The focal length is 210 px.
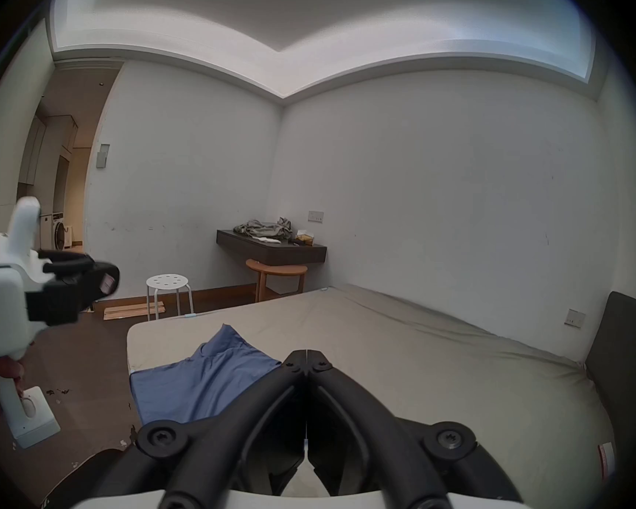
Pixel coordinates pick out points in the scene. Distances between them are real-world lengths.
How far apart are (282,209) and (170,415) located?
207.5cm

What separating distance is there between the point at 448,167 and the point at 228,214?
2.00 m

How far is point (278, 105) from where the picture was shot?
6.941 feet

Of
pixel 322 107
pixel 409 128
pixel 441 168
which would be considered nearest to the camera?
pixel 441 168

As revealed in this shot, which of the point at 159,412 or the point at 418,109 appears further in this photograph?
the point at 418,109

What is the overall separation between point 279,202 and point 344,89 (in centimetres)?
137.8

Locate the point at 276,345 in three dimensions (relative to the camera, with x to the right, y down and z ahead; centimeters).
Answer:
(-15.1, 33.2, 70.4)

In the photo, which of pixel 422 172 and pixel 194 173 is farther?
pixel 194 173

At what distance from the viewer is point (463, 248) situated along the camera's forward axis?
1.11 m

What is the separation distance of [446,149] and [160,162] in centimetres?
226.1

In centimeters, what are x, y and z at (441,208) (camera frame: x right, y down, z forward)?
(81.0, -30.4, 120.2)

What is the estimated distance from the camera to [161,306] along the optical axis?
1546 mm

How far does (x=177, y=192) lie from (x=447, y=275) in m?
2.26

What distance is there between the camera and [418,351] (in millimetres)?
767

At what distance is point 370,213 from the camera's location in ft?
5.08

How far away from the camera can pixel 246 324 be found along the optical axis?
2.659 ft

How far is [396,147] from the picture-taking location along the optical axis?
4.524 feet

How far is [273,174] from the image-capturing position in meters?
2.27

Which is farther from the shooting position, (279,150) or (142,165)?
(279,150)

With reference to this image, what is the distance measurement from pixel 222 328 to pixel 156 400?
339mm

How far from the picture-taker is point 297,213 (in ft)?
6.73

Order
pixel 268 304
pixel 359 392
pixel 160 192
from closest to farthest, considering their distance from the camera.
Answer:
1. pixel 359 392
2. pixel 268 304
3. pixel 160 192

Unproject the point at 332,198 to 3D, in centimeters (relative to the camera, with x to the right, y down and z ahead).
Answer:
(12.8, -48.9, 177.4)
